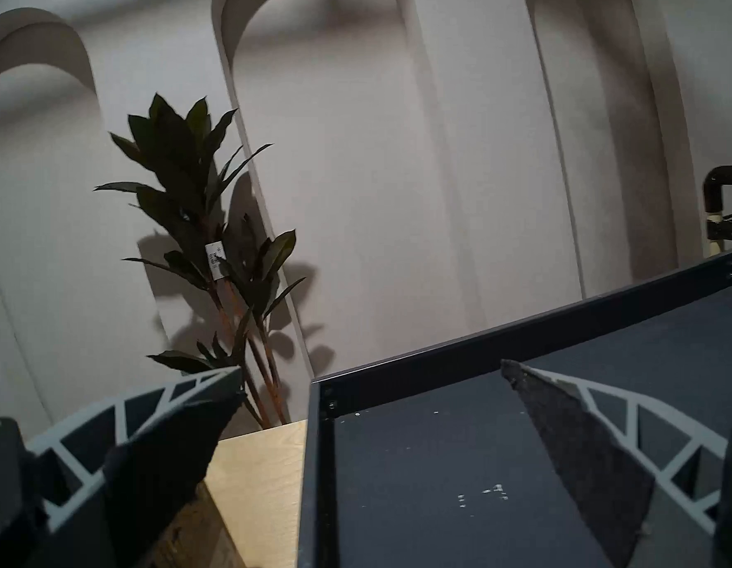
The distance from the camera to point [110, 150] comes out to 1.72 m.
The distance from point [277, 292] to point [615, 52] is 2.33 m.
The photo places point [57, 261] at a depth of 1.80 m.
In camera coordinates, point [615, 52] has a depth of 2.03 m.
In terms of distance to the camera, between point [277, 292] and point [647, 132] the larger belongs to point [647, 132].
